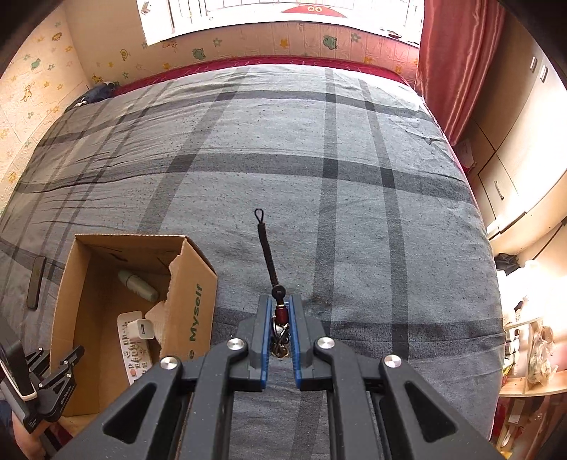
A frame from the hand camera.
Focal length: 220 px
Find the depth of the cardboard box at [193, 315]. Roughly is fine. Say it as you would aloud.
Twenty-two centimetres

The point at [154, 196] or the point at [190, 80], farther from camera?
The point at [190, 80]

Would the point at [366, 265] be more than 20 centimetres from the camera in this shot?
Yes

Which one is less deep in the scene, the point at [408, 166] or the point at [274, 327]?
The point at [274, 327]

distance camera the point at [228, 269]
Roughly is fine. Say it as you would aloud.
Thirty-one centimetres

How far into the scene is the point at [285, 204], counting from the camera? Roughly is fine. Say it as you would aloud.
Thirty-six centimetres

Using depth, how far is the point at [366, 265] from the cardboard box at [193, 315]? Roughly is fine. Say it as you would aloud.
Twenty-four centimetres

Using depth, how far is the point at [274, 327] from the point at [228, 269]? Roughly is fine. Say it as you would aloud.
Twenty centimetres

